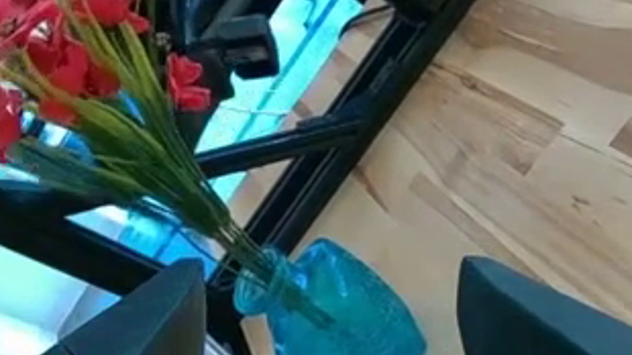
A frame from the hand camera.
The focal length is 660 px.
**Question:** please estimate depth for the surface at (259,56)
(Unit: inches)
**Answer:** 17.2 inches

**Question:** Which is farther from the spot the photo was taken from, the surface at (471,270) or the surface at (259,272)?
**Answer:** the surface at (259,272)

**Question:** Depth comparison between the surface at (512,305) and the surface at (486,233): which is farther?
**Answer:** the surface at (486,233)

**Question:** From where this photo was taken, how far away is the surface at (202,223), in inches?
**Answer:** 13.6 inches

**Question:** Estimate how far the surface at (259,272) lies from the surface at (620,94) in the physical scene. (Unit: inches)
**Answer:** 9.9 inches

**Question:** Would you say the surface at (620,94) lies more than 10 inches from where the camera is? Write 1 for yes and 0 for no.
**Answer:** 1

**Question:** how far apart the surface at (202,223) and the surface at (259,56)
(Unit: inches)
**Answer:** 5.5 inches

